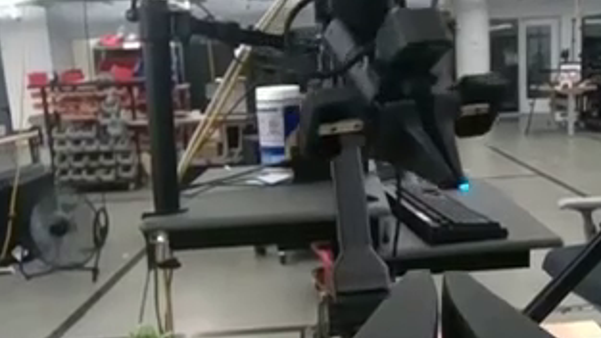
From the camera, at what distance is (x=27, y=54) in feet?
14.609

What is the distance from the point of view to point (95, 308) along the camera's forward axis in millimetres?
3314

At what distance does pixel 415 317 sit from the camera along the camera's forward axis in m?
0.083

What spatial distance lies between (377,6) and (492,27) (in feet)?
13.014

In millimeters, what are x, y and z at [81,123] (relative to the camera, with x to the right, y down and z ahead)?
(-1406, -290, 4282)

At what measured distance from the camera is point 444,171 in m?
0.475

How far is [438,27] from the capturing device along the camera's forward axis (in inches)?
19.15

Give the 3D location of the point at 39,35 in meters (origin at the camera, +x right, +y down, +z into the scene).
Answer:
(-1.725, -0.890, 4.443)

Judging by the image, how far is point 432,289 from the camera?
9.4 cm

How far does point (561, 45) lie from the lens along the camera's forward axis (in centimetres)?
415.9

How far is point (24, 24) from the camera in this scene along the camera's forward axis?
443.0 cm

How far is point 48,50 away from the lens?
444.8 cm

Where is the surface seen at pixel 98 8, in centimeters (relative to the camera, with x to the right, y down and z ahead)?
(-133.6, -107.8, 443.0)

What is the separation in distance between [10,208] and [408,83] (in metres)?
3.740

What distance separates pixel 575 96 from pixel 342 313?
4.025 meters
